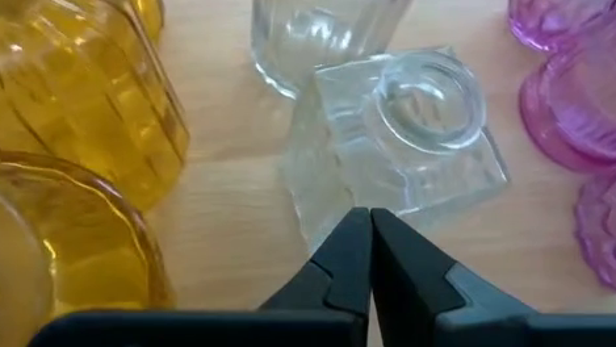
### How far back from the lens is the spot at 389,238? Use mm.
About 85 mm

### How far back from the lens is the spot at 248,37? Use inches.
About 8.2 in

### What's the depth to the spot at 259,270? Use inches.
About 6.8 in

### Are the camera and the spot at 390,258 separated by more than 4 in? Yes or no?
No

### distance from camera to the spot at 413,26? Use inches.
About 9.0 in

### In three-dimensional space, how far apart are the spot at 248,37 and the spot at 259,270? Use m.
About 0.111 m

